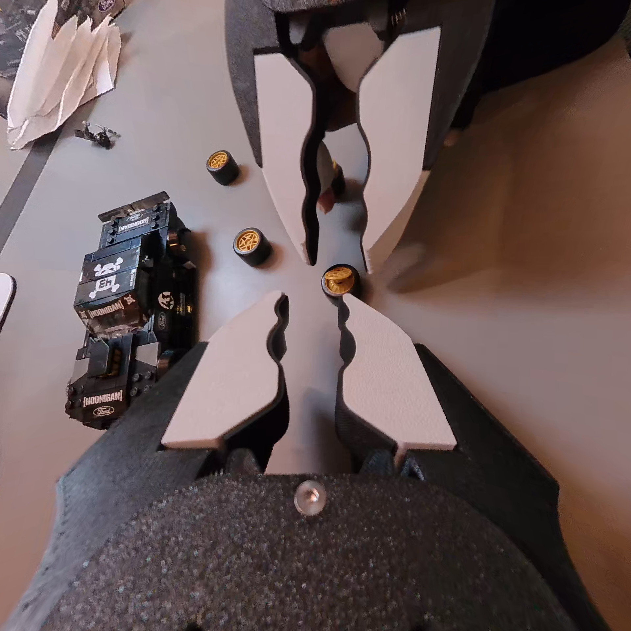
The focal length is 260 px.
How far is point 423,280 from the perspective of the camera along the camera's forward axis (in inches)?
6.29

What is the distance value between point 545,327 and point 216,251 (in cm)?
21.7

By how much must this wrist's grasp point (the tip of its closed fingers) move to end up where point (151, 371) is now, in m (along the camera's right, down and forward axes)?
(-0.096, 0.042, 0.013)

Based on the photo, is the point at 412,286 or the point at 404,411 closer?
the point at 404,411

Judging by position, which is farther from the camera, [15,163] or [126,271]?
[15,163]

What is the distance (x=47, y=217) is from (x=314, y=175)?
333 mm

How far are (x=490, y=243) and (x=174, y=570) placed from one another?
189mm

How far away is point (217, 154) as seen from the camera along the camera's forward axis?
0.225m

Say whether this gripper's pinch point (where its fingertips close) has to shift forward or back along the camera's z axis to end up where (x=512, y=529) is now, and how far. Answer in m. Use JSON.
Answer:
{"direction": "back", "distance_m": 0.095}

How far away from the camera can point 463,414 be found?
70 millimetres

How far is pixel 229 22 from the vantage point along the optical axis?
10.5 centimetres

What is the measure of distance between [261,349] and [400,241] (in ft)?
0.410

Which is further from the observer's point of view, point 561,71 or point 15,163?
point 15,163

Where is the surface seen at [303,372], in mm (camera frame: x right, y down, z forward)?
(-7, 35, 160)

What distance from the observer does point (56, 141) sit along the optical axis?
1.125 feet

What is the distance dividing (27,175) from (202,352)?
1.466 ft

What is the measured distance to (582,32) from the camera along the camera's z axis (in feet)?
0.560

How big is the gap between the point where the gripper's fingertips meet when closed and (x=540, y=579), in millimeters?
120

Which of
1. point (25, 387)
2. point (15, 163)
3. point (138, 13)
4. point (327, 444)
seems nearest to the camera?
point (327, 444)

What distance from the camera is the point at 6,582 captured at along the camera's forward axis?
164 mm

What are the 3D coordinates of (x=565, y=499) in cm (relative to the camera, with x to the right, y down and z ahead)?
(10.6, 7.8, 11.2)

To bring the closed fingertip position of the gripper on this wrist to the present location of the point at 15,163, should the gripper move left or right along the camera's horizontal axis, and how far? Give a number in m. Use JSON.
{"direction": "left", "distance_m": 0.398}

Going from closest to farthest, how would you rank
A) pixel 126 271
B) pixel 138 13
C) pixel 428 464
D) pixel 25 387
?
pixel 428 464, pixel 126 271, pixel 25 387, pixel 138 13

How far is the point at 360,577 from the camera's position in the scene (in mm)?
40

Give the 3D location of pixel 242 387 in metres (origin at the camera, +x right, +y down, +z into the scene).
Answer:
(-0.021, 0.021, 0.075)

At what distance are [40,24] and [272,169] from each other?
0.429m

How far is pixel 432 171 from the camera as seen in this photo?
18.2 centimetres
